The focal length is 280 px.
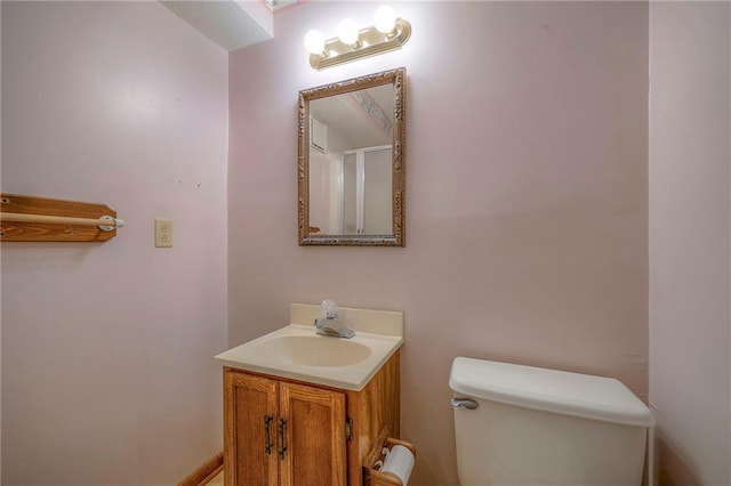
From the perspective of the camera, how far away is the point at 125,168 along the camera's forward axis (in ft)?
3.45

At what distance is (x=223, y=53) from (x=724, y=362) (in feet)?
6.88

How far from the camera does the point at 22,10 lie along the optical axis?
814mm

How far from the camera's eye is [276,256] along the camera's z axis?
4.48 feet

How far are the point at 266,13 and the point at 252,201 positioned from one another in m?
0.88

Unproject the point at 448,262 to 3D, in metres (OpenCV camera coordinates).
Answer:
(0.31, 0.08, 1.08)

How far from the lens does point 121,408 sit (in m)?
1.04

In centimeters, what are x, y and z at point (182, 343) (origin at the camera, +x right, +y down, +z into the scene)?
(-82, 45, 127)

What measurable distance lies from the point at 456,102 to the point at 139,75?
122 cm

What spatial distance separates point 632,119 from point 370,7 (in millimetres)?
1045

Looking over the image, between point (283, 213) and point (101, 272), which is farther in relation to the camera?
point (283, 213)

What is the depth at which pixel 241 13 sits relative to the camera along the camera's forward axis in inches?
48.4

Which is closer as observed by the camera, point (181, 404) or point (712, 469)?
point (712, 469)

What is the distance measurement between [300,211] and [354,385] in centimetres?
78

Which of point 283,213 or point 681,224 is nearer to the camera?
point 681,224

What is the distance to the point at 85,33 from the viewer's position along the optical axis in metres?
0.94

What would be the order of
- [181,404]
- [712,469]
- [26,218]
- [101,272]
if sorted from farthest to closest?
[181,404] > [101,272] > [26,218] > [712,469]

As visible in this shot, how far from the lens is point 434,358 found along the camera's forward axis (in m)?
1.11

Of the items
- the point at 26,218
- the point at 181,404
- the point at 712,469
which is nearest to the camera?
the point at 712,469

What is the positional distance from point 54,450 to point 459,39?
1930mm

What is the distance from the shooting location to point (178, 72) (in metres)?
1.24

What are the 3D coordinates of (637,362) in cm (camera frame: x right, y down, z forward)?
(85, 37, 88)

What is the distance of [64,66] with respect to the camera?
90 cm
